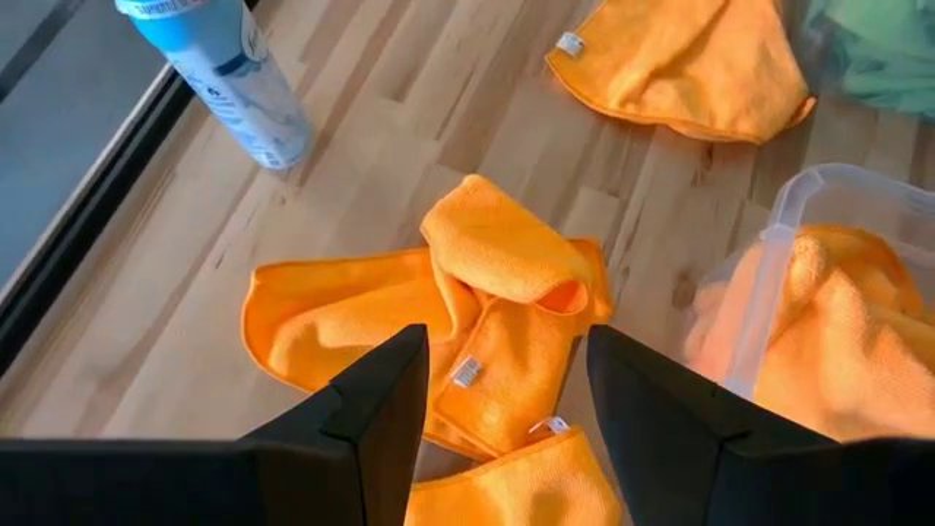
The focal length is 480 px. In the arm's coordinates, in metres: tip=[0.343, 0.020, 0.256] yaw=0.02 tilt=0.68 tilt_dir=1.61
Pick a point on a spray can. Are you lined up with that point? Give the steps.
Spray can: at (202, 31)
Going straight down, the gripper lands at: (493, 404)
Error right in the picture ~ -0.165 m
Error up in the picture ~ 0.196 m
Picture right, in the arm's axes = (cos(yaw), sin(yaw)) = (cos(0.02), sin(0.02)) = (1.000, 0.020)
Picture up, in the arm's axes = (-sin(yaw), cos(yaw)) = (-0.020, 1.000)
Move = error right * picture right + error up * picture up = -0.165 * (1.000, 0.020) + 0.196 * (-0.020, 1.000) = (-0.169, 0.193) m
Target = tip + move = (0.343, 0.020) + (-0.169, 0.193) = (0.174, 0.213) m
Length of the move = sqrt((-0.169)**2 + 0.193**2) = 0.257 m
Lined up (within 0.02 m)? 0.257 >= 0.02, so no
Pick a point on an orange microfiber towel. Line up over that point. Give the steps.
Orange microfiber towel: at (682, 65)
Going straight down, the gripper lands at: (493, 404)
Error right in the picture ~ 0.180 m
Error up in the picture ~ 0.298 m
Picture right, in the arm's axes = (cos(yaw), sin(yaw)) = (cos(0.02), sin(0.02)) = (1.000, 0.020)
Picture up, in the arm's axes = (-sin(yaw), cos(yaw)) = (-0.020, 1.000)
Move = error right * picture right + error up * picture up = 0.180 * (1.000, 0.020) + 0.298 * (-0.020, 1.000) = (0.174, 0.302) m
Target = tip + move = (0.343, 0.020) + (0.174, 0.302) = (0.517, 0.322) m
Length of the move = sqrt(0.174**2 + 0.302**2) = 0.349 m
Already lined up (within 0.02 m)? 0.349 >= 0.02, so no
